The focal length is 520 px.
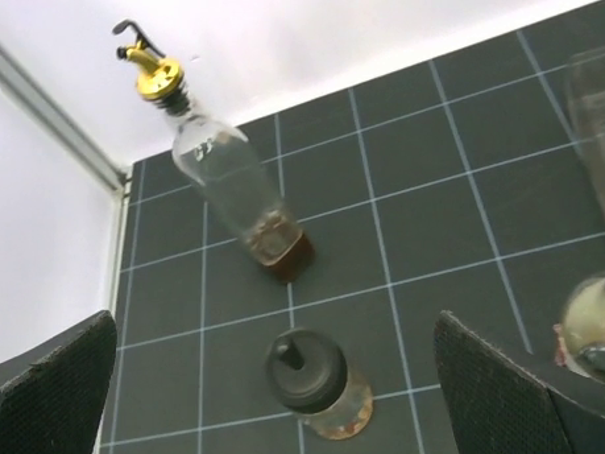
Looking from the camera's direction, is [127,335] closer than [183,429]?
No

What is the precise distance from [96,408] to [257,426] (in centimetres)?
37.2

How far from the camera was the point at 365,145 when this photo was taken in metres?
0.623

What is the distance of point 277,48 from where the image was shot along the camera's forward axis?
2.135ft

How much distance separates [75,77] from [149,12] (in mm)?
134

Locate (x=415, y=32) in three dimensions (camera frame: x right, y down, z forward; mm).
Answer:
(138, -236, 651)

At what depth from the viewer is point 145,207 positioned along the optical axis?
2.284 ft

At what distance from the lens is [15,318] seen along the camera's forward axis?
20.83 inches

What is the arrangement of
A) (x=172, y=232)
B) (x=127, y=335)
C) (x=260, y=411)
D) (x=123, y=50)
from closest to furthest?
1. (x=123, y=50)
2. (x=260, y=411)
3. (x=127, y=335)
4. (x=172, y=232)

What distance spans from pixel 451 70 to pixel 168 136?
0.387 m

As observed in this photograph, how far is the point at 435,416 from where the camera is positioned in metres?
0.428

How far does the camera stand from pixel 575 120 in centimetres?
54.3

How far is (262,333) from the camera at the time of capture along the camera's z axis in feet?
1.733

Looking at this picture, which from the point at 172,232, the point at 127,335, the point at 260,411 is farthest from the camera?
the point at 172,232

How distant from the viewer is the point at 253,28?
628 mm

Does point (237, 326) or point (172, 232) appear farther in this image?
point (172, 232)

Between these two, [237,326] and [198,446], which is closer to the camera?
[198,446]

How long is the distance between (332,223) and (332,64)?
22.5cm

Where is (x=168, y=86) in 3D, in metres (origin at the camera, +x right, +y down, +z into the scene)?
(-0.094, -0.098, 0.365)

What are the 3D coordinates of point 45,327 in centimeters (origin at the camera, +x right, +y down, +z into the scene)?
(-29.0, 11.3, 56.4)

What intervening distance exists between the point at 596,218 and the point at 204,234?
0.417m

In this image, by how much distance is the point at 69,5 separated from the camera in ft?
1.916

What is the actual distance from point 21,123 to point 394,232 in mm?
464
